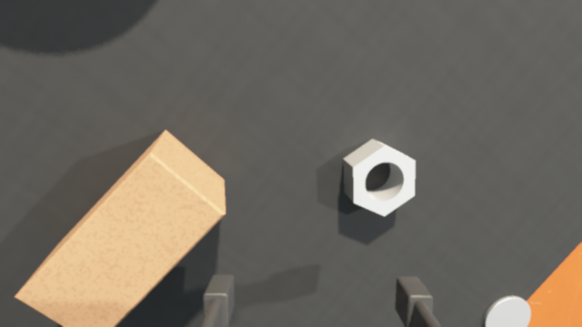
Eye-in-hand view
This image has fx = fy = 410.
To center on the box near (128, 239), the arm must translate left.
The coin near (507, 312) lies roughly 11.7cm from the fingertips.
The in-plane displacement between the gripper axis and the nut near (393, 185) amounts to 3.4cm to the right and 3.7cm up.
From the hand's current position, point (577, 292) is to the right.
